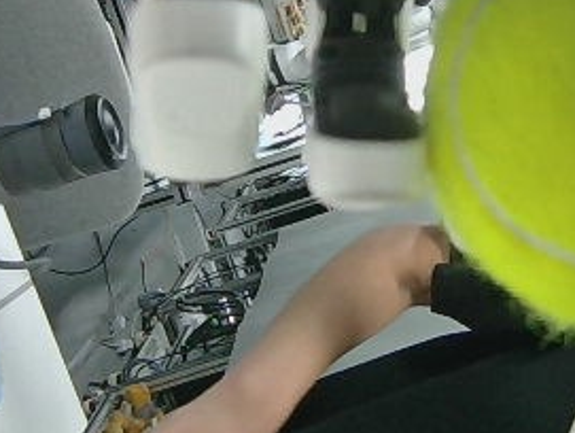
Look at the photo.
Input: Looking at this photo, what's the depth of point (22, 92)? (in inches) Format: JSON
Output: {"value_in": 56.2}
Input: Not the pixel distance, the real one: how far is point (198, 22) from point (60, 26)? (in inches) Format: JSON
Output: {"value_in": 53.4}
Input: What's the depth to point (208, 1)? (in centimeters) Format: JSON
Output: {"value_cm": 14.0}
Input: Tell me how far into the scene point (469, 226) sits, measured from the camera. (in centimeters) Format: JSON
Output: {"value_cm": 11.6}
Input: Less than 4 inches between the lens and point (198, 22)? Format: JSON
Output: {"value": false}
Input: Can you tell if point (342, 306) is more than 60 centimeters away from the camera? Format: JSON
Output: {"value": true}
